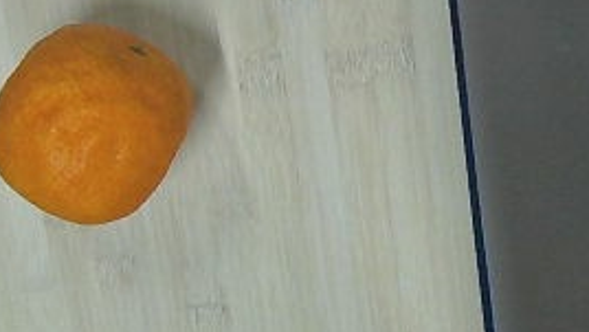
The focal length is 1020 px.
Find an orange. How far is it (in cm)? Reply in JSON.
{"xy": [93, 113], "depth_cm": 36.0}
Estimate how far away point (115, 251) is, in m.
0.438
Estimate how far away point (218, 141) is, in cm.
42.5
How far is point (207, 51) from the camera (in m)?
0.416
